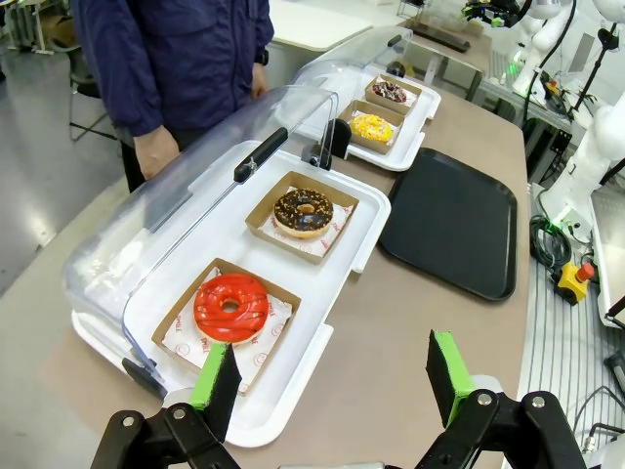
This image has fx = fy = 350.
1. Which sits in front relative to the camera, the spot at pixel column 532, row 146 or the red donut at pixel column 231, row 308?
The red donut at pixel column 231, row 308 is closer.
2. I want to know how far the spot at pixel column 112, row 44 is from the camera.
45 centimeters from the camera.
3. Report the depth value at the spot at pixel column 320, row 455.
I'd say 35 centimeters.
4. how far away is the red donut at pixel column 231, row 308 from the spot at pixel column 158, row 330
Roughly 10 centimeters.
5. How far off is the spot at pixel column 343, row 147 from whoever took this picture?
The spot at pixel column 343, row 147 sits about 67 centimeters away.
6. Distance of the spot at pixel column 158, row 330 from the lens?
About 40 centimeters from the camera.
